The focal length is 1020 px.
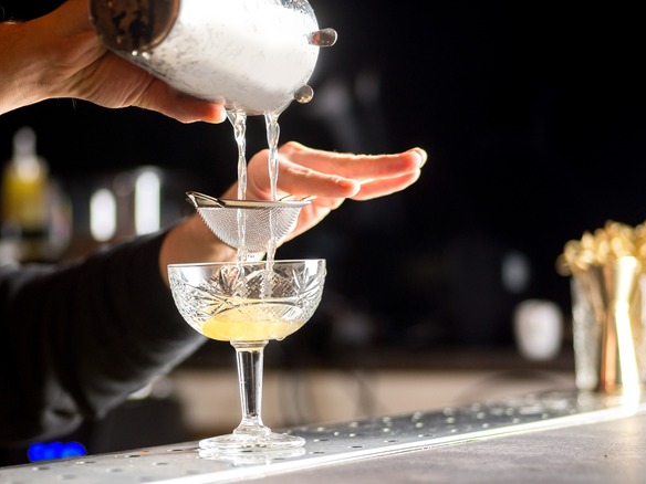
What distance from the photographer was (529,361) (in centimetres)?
293

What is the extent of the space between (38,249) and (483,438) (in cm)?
228

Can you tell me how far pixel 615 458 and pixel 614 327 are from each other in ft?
2.22

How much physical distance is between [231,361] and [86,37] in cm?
263

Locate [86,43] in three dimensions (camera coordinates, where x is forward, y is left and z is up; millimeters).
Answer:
(790, 182, 153)

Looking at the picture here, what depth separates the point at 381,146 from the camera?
3345mm

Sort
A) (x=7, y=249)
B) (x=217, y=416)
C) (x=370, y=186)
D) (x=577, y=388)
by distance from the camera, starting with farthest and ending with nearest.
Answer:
(x=217, y=416), (x=7, y=249), (x=577, y=388), (x=370, y=186)

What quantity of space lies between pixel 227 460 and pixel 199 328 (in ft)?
0.49

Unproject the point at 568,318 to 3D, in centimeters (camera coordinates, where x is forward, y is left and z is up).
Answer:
(319, -77, -24)

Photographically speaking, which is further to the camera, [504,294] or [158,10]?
[504,294]

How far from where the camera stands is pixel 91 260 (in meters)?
1.49

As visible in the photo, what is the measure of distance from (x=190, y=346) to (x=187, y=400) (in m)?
1.95

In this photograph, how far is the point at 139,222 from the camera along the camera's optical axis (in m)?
3.34

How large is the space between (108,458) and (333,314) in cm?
263

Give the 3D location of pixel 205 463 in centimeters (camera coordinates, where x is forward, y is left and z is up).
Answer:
(75, 9, -16)

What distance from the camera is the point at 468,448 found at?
796 mm

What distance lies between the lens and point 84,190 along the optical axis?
3559mm

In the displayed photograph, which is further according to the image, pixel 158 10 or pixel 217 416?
pixel 217 416

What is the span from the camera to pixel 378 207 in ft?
11.5

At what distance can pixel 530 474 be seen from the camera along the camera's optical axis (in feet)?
2.15

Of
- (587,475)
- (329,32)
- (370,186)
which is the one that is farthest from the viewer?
(370,186)

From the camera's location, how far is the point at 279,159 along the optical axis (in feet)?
3.31
